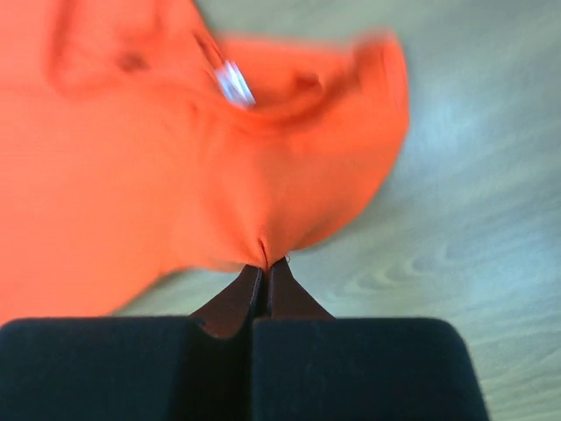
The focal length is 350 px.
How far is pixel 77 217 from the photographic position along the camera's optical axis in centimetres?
32.9

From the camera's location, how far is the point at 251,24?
276 millimetres

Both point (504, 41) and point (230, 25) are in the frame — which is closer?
point (504, 41)

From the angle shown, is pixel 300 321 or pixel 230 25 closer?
pixel 300 321

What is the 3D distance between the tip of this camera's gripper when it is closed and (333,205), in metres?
0.102

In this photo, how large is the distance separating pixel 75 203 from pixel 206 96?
0.563 ft

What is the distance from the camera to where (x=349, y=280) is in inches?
10.40

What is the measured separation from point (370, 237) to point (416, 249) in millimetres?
34

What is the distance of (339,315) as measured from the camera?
26.8cm

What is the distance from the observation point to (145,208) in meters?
0.304

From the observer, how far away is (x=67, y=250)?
13.24 inches

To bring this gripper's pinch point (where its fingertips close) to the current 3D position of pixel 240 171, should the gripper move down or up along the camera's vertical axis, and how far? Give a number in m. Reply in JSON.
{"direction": "up", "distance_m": 0.050}

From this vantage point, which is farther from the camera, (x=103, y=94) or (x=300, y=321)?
(x=103, y=94)

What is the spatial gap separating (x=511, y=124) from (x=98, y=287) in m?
0.368

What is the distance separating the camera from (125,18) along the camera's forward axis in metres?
0.294

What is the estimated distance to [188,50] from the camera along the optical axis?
27.8 cm

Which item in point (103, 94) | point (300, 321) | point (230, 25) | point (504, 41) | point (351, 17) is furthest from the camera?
point (103, 94)

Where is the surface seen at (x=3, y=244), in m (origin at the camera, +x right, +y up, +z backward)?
(-0.294, -0.034, -0.358)

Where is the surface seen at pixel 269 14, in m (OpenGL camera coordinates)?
(-0.011, 0.157, -0.271)

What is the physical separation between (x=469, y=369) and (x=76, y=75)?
374 mm

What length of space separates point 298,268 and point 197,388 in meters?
0.237

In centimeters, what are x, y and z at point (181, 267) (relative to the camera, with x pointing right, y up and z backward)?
(-8.8, -4.9, -30.1)

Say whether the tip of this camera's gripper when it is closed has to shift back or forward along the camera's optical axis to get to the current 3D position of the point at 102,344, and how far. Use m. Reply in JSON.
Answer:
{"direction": "back", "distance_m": 0.117}

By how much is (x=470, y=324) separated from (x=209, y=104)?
0.253 m

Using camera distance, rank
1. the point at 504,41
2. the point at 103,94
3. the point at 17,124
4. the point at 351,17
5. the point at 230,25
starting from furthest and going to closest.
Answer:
the point at 17,124 → the point at 103,94 → the point at 230,25 → the point at 351,17 → the point at 504,41

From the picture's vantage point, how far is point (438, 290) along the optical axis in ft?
0.805

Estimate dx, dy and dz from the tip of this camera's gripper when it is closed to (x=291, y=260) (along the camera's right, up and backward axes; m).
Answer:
(0.013, -0.019, -0.128)
